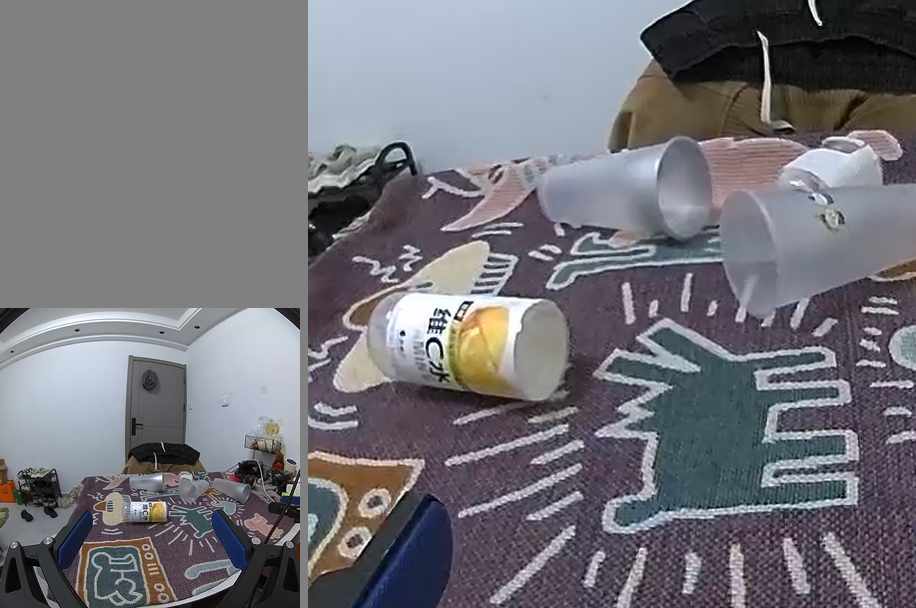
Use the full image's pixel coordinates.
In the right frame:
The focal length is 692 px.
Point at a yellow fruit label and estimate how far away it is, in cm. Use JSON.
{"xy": [475, 346], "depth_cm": 39.6}
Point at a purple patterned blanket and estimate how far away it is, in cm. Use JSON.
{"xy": [733, 441], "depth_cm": 37.3}
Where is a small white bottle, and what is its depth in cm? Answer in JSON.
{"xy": [827, 167], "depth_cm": 53.1}
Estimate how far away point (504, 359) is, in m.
0.390
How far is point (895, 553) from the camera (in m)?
0.292
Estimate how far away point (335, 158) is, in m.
1.908
